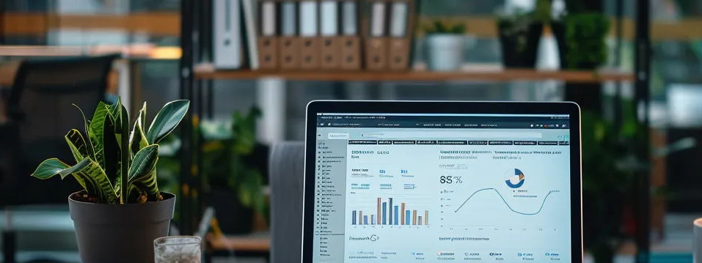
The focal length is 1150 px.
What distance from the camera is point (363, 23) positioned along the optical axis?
3.84m

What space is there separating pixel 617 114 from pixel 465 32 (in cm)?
63

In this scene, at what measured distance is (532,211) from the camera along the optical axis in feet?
5.24

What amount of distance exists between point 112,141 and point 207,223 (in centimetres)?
221

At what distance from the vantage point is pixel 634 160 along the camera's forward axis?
3804 mm

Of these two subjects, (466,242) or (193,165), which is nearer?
(466,242)

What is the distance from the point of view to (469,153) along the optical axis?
5.31ft

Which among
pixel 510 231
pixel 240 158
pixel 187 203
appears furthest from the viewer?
pixel 240 158

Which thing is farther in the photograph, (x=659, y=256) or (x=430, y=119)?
(x=659, y=256)

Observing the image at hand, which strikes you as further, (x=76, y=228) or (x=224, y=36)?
(x=224, y=36)

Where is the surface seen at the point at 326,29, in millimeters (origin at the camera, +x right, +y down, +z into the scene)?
(-77, -332, 3769)

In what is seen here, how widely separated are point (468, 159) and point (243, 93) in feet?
11.5

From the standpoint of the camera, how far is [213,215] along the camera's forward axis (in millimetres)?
4018

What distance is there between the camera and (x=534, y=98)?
16.0ft

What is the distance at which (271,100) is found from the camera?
200 inches

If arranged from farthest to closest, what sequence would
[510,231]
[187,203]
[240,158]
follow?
[240,158], [187,203], [510,231]

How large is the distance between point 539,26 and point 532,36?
38 millimetres

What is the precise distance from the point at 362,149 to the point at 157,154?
311 mm

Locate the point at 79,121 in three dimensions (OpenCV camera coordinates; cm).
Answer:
(-97, -4, 424)

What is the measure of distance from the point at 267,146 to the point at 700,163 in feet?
6.12

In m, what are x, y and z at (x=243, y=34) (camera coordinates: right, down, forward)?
(-0.35, -0.32, 3.82)

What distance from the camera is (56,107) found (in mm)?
4185

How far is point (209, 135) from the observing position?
414 cm
